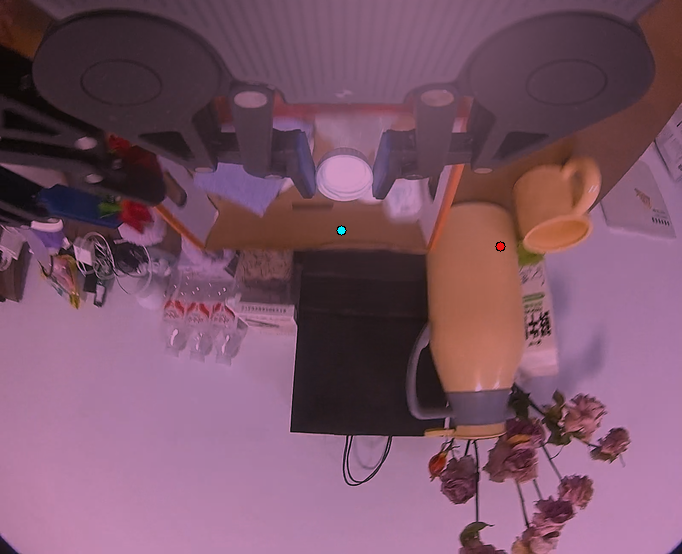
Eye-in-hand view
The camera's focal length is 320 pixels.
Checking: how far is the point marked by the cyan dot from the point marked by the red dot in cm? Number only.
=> 21.8
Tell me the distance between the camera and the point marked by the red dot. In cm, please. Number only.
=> 39.0
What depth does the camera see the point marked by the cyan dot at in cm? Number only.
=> 43.1
